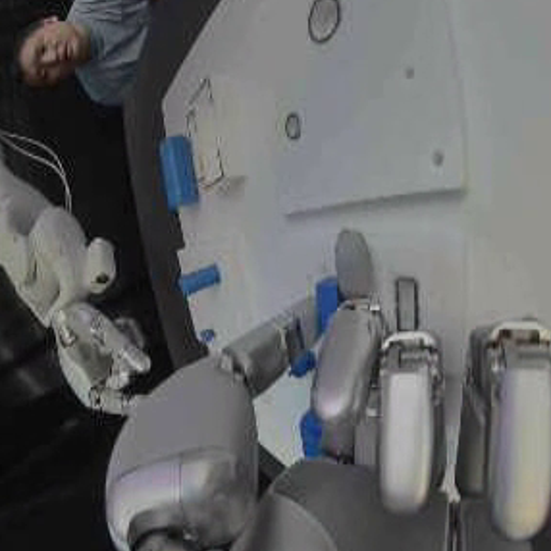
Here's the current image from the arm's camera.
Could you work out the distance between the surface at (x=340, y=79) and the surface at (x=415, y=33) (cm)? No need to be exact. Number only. 4
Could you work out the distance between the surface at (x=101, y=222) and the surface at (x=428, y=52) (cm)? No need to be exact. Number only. 91
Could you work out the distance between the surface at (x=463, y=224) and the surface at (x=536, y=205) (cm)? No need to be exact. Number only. 3
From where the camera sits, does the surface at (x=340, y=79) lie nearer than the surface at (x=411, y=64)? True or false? False.
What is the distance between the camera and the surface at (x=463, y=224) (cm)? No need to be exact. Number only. 9
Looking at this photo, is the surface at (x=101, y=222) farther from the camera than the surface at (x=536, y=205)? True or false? True.
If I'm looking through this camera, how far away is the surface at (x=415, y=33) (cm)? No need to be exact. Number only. 8
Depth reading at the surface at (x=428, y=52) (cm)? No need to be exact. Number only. 8
